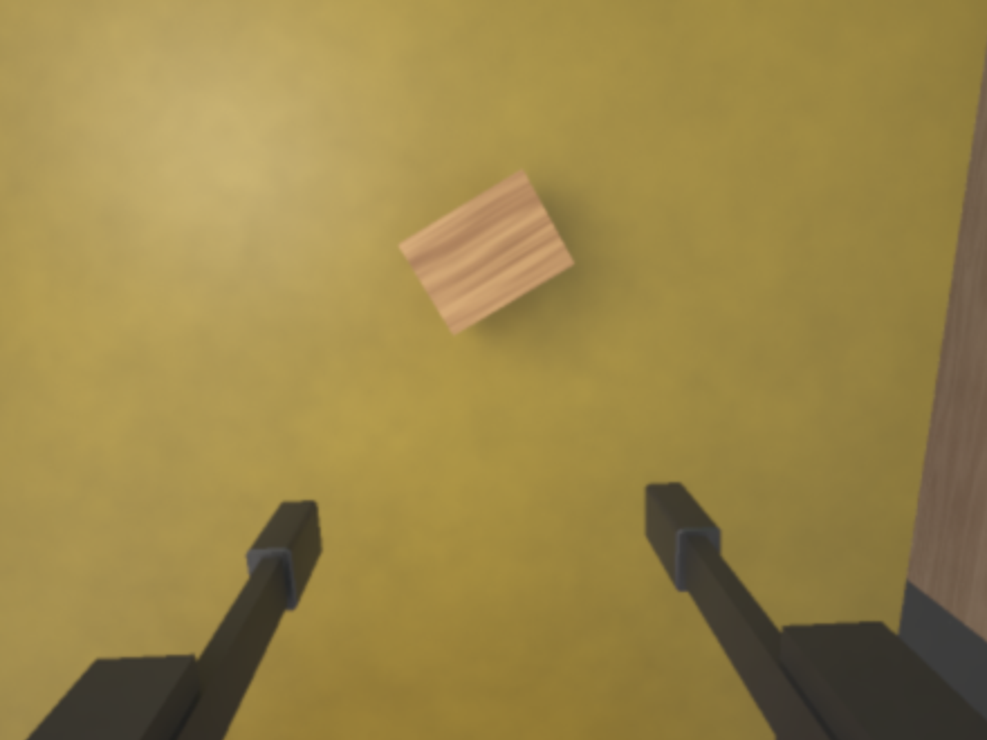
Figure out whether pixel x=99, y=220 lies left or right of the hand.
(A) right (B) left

(B)

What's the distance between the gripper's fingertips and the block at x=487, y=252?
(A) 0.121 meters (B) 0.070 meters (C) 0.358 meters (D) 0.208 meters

(A)

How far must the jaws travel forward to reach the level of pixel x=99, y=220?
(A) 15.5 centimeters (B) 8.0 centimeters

(A)

